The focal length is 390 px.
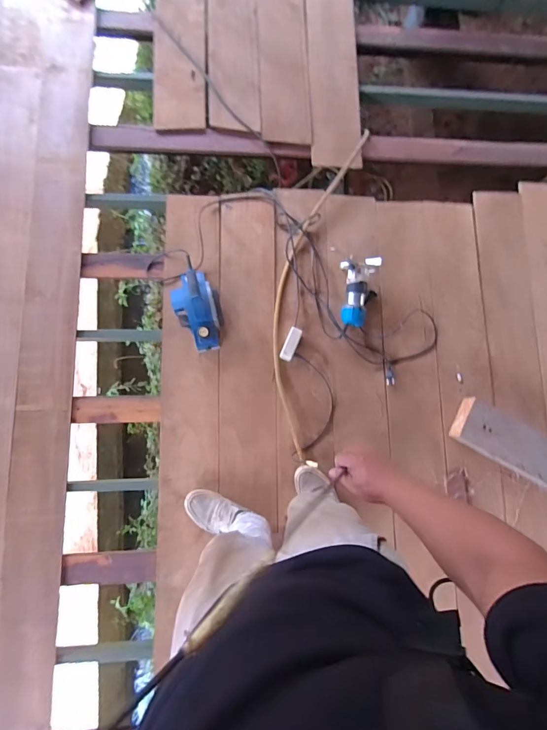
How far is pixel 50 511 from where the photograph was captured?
45.14 inches

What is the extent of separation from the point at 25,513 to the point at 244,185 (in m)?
1.985

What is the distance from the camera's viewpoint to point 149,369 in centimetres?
257.9

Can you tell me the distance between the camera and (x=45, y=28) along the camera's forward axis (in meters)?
1.343

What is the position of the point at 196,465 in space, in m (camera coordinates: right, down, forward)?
(-0.242, 0.315, 1.211)

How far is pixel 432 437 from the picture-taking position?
1281 mm

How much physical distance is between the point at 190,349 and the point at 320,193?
73.5 cm

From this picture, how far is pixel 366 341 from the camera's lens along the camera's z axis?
130.2 centimetres

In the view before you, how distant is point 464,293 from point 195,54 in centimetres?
128.8

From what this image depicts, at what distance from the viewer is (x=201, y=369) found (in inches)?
49.75

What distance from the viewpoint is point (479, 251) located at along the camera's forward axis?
1367mm

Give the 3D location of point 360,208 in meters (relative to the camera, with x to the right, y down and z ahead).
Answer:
(0.313, -0.562, 1.391)

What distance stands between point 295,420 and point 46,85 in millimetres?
1418

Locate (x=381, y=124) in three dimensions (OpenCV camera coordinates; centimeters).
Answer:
(64.8, -144.3, 231.3)

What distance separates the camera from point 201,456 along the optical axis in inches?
47.84

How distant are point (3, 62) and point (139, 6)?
51.6 centimetres

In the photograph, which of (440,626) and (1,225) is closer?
(440,626)

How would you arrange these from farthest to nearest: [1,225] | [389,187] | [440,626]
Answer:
[389,187] > [1,225] > [440,626]

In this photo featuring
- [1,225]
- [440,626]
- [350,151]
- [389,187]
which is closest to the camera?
[440,626]

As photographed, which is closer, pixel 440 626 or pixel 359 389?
pixel 440 626

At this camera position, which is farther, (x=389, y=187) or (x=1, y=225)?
(x=389, y=187)

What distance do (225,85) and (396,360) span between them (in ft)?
3.781

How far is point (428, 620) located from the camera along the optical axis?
35.4 centimetres
